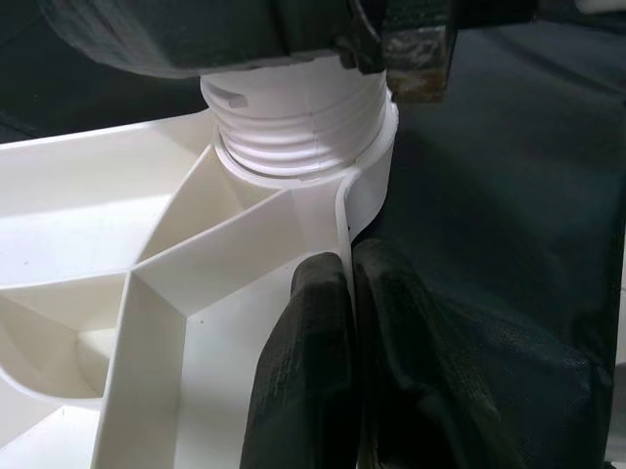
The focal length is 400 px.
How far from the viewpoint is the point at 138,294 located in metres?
0.105

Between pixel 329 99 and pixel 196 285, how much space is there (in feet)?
0.216

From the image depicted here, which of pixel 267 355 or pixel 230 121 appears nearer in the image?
pixel 267 355

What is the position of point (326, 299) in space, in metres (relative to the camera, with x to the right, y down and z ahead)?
(0.002, 0.011, 0.069)

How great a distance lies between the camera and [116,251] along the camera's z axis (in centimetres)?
15.3

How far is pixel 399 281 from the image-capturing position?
70 millimetres

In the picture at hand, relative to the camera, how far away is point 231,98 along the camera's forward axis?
90 millimetres

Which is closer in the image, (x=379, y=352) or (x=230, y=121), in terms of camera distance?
(x=379, y=352)

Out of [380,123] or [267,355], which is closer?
[267,355]

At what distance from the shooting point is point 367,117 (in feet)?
0.321

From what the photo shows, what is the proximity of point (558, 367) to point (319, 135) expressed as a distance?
8.4 centimetres

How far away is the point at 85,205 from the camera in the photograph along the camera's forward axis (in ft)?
0.535

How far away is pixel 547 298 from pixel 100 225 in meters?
0.161

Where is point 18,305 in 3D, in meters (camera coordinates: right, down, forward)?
(-0.087, 0.021, 0.116)

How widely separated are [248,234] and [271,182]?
1.6cm

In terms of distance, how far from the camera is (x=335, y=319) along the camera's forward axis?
0.214ft

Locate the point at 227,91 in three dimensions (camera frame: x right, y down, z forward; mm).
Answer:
(-20, -32, 88)

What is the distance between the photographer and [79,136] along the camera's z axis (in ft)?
0.457

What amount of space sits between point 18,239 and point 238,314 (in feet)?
0.354

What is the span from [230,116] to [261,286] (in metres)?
0.054

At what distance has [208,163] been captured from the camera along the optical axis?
0.424 feet
